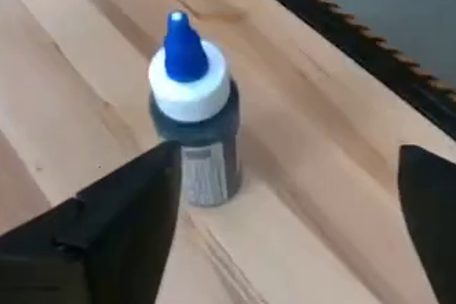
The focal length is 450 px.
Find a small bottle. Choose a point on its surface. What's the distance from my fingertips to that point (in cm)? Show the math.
Where the fingertips would meet: pixel (299, 167), depth ≈ 11.0 cm
Small bottle: pixel (194, 94), depth ≈ 15.1 cm
Ahead = object depth - fingertip depth = 15.1 - 11.0 = 4.1 cm
Right of the fingertips ≈ -3.2 cm
Down from the fingertips ≈ -1.7 cm
Straight-line distance = sqrt(ahead^2 + right^2 + down^2) = sqrt(4.1^2 + (-3.2)^2 + (-1.7)^2) = 5.5 cm
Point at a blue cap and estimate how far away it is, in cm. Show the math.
Pixel: (182, 44)
Opposite edges: (164, 47), (201, 45)
Span in the image = sqrt((201 - 164)^2 + (47 - 45)^2) = 37 px
Real span ≈ 1.2 cm
Distance = focal length * real span / span in the image = 450 * 1.2 / 37 = 14.6 cm
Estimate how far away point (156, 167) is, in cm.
8.9
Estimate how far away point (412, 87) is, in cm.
26.3
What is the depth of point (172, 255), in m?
0.211
